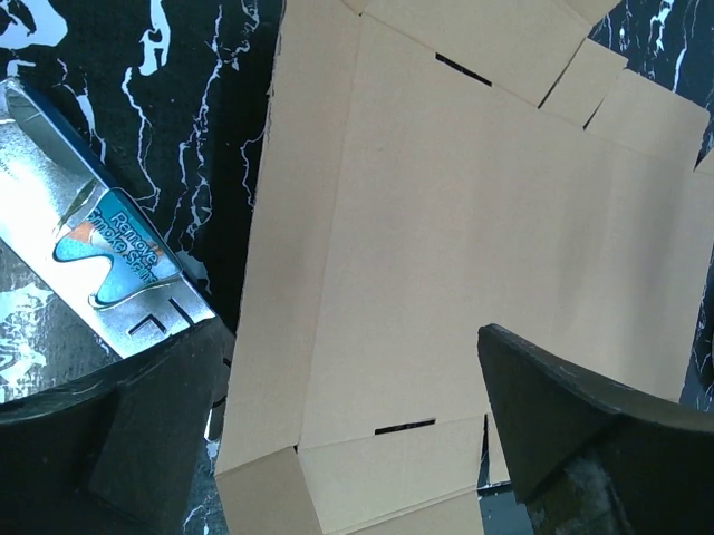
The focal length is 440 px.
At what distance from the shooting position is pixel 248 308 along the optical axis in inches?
8.38

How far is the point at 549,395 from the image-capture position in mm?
96

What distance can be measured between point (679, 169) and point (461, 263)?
0.989 feet

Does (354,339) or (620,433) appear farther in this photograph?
(354,339)

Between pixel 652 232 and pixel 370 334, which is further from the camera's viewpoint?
pixel 652 232

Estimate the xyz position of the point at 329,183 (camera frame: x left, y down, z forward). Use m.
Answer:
(0.017, -0.051, 0.250)

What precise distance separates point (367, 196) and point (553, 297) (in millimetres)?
216

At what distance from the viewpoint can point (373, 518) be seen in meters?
0.322

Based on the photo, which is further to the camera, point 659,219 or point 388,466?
point 659,219

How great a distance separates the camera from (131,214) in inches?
7.90

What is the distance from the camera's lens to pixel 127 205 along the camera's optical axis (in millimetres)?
201

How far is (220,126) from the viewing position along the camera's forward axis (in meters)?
0.247

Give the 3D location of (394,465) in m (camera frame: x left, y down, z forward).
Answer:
(-0.027, 0.146, 0.327)

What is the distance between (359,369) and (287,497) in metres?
0.089

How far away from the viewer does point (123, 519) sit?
0.086 metres

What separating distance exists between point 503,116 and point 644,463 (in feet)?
1.027

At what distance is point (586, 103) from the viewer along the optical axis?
0.375 metres
